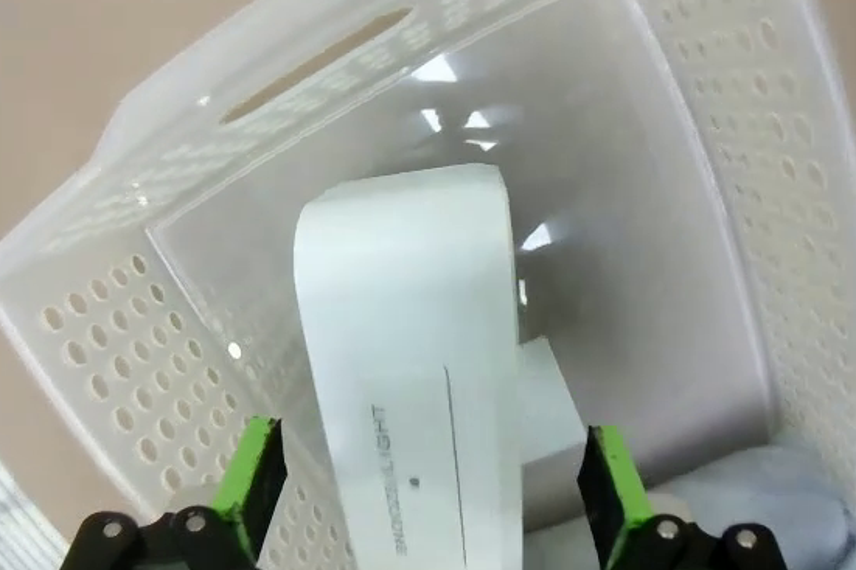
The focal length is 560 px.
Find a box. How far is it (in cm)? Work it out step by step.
Location: (406, 344)
Endpoints: (317, 399), (515, 387)
Span in the image = √((515 - 317)² + (399 - 387)²) = 198 px
Real span ≈ 4.6 cm
Distance from the camera = focal length · real span / span in the image = 560 · 4.6 / 198 = 13.0 cm
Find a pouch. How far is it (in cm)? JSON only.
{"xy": [797, 500], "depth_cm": 15.2}
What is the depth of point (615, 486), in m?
0.107
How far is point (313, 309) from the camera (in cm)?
12.2
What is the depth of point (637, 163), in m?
0.177
